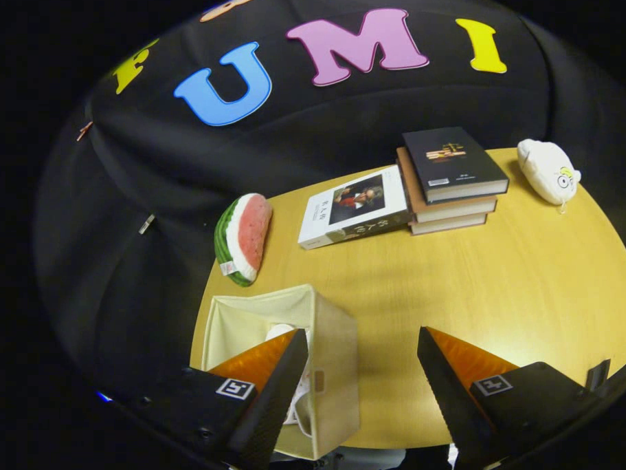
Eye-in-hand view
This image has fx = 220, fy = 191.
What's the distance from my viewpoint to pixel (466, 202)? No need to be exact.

34 cm

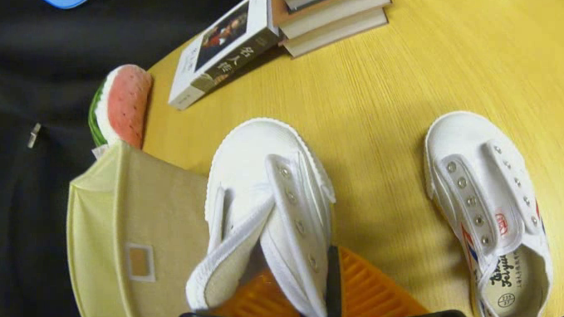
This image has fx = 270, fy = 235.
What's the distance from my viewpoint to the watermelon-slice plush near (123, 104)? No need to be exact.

53 cm

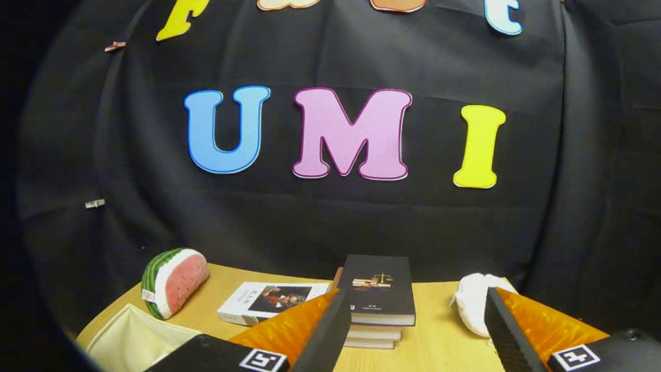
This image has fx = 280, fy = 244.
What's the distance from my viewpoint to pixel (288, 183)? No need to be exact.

87 cm

